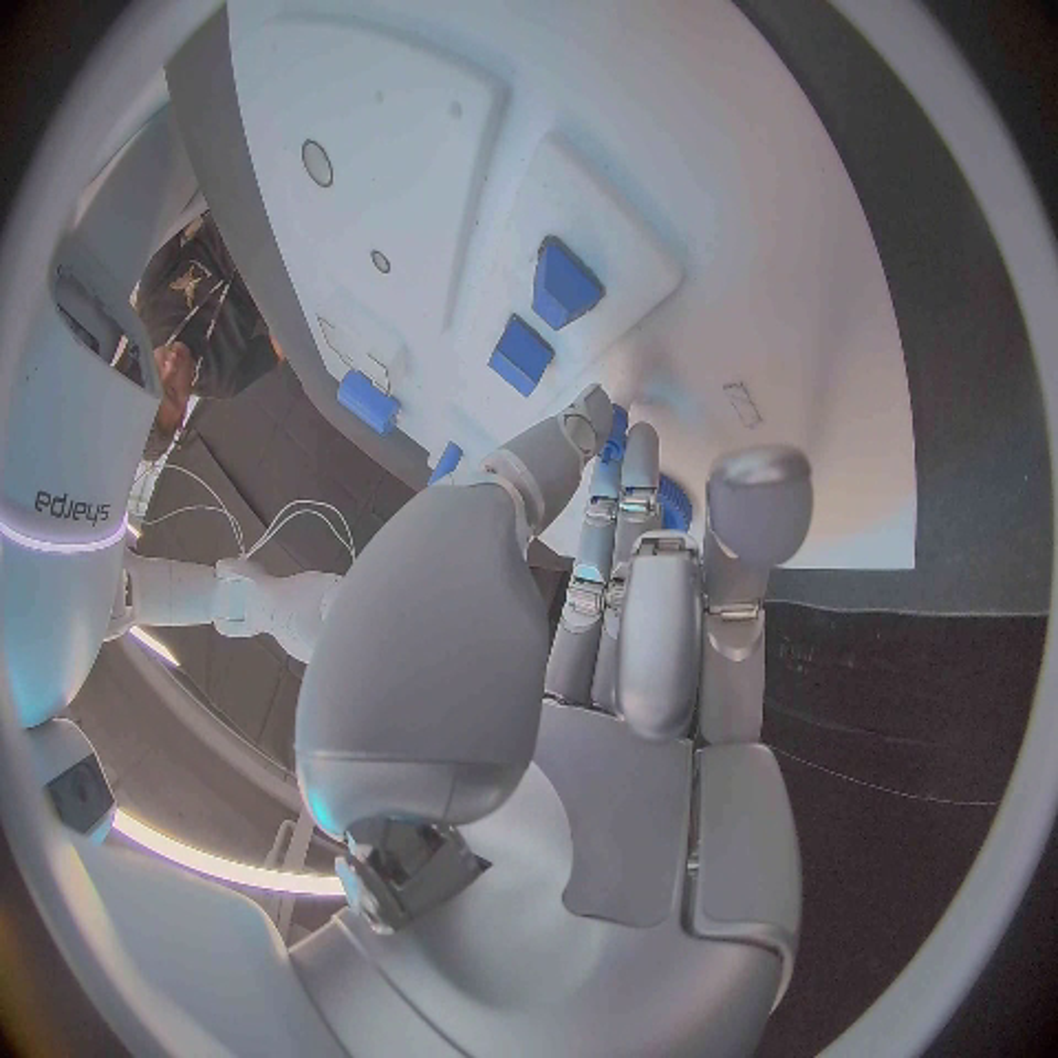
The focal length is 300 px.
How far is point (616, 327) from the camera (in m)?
0.095
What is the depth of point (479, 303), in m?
0.118
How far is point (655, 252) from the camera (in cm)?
6.8
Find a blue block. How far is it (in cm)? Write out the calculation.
Pixel: (563, 287)
Opposite edges: (539, 267), (584, 312)
Size in pixels = √((584 - 539)² + (312 - 267)²) = 64 px
True size ≈ 1.8 cm
Distance = focal length · true size / size in pixels = 300 · 1.8 / 64 = 8.4 cm
